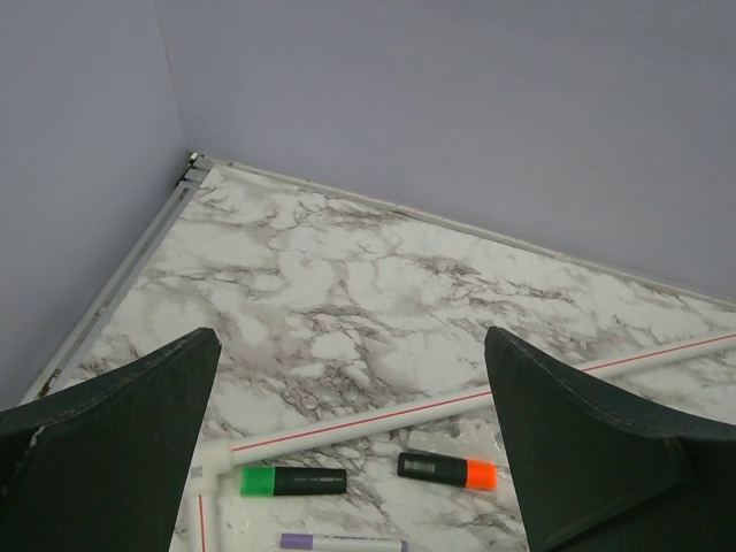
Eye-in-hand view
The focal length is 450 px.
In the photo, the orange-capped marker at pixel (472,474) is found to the right of the gripper.
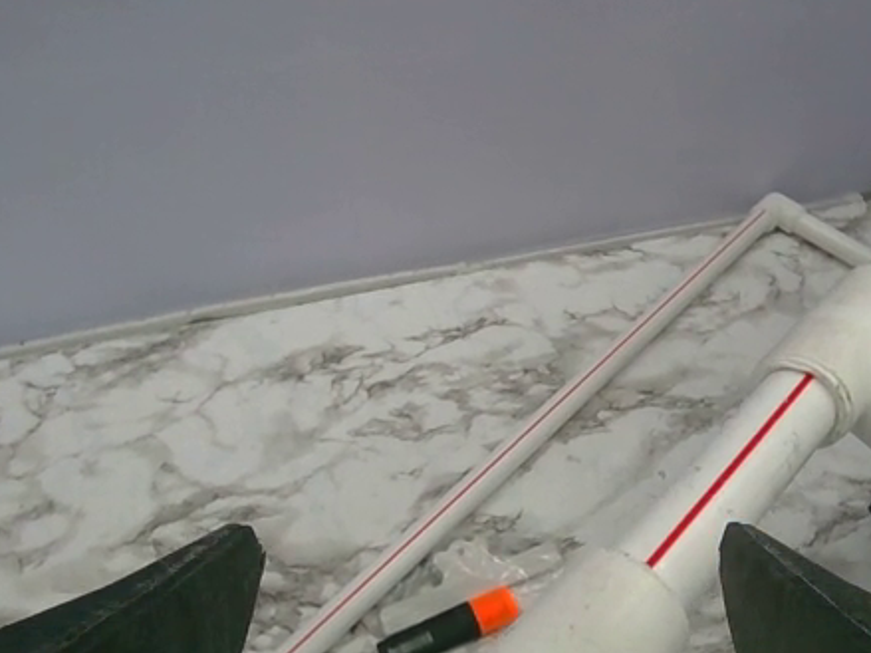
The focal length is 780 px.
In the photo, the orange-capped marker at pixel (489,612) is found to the left of the gripper.
